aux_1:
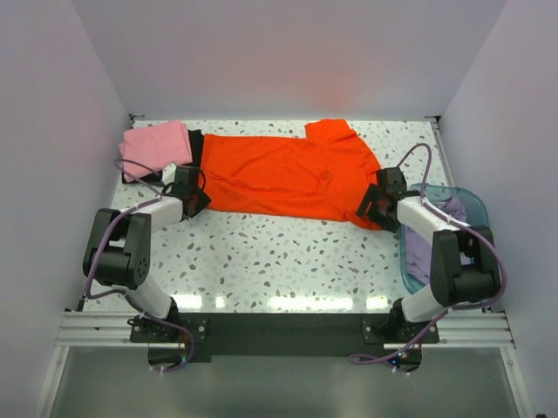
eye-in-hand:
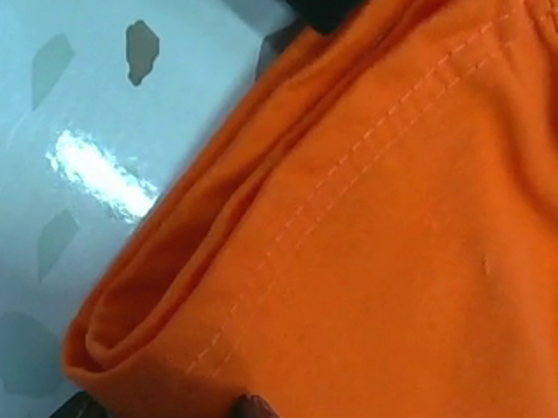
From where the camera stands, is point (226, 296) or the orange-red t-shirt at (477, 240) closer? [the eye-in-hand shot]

Point (226, 296)

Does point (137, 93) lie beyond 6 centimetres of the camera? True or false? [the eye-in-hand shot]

True

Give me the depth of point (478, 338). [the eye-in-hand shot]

17.8 centimetres

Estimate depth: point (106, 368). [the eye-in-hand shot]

13.7 centimetres

